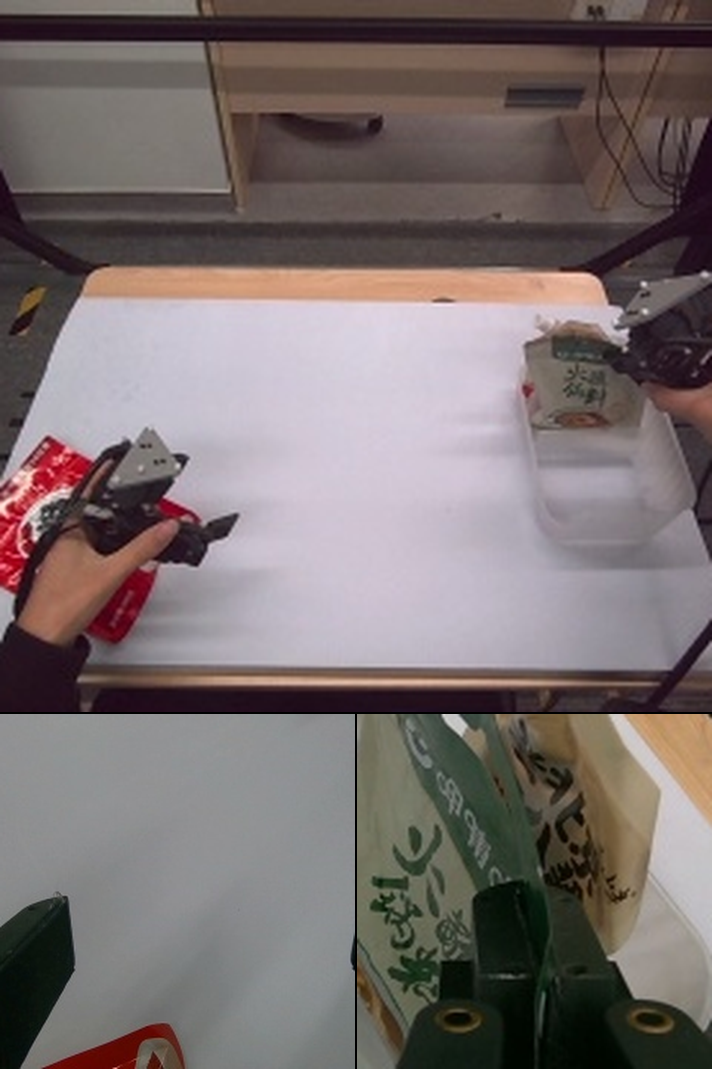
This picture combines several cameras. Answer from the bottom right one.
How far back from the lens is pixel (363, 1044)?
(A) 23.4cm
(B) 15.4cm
A

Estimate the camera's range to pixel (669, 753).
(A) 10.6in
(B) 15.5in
B

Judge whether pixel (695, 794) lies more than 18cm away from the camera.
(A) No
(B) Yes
B

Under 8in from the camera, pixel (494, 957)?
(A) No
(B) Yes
B

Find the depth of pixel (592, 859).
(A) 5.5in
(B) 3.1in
A

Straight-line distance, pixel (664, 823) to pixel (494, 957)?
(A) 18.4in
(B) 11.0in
B

